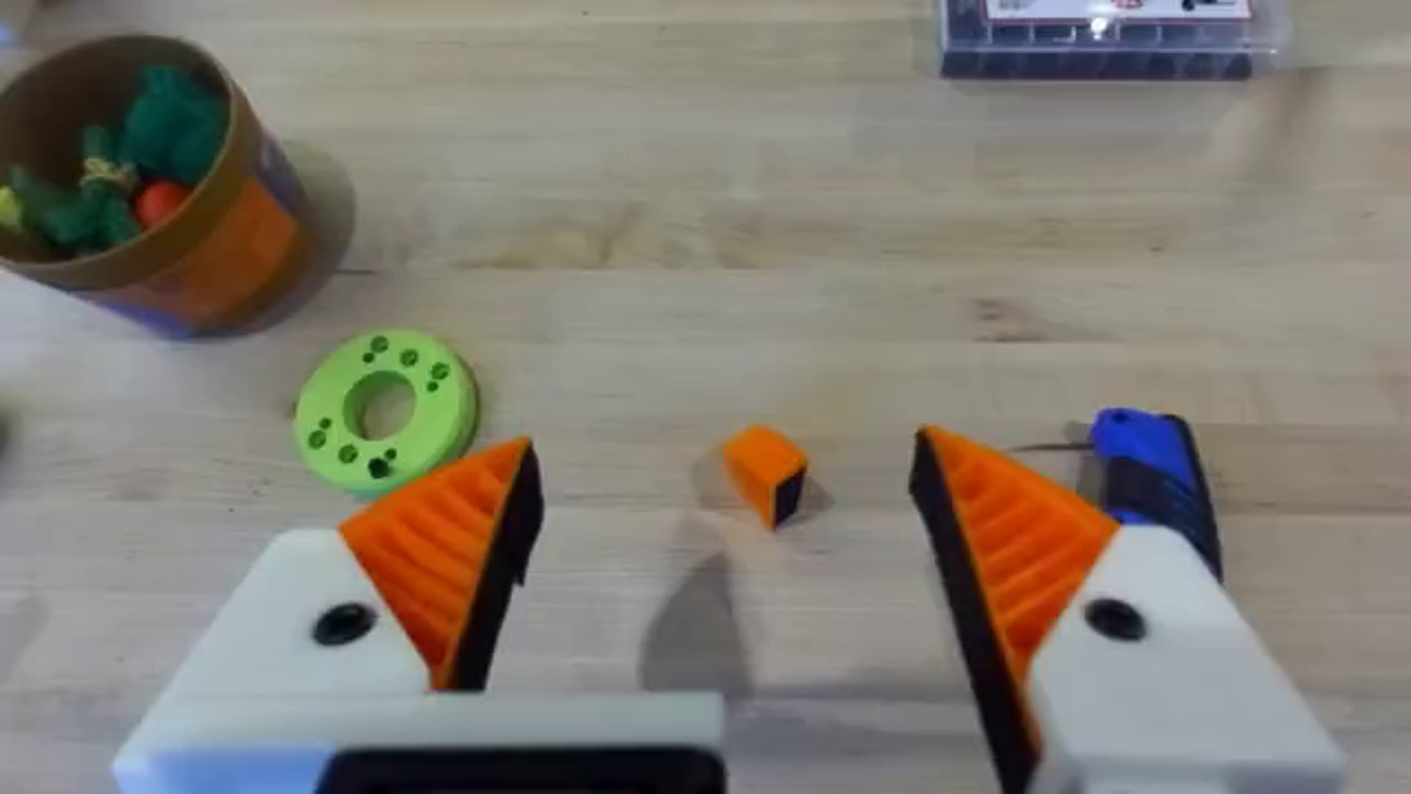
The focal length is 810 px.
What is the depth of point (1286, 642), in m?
0.38
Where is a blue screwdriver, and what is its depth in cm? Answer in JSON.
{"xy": [1147, 462], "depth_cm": 37.7}
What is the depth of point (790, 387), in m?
0.43
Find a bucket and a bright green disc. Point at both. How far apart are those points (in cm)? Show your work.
Bucket: at (221, 243), depth: about 40.7 cm
Bright green disc: at (380, 409), depth: about 43.1 cm
Offset across the image: about 11.0 cm
Depth offset = 43.1 - 40.7 = 2.4 cm
Distance = sqrt(offset across the image^2 + depth offset^2) = sqrt(11.0^2 + 2.4^2) = 11.3 cm
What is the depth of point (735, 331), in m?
0.45
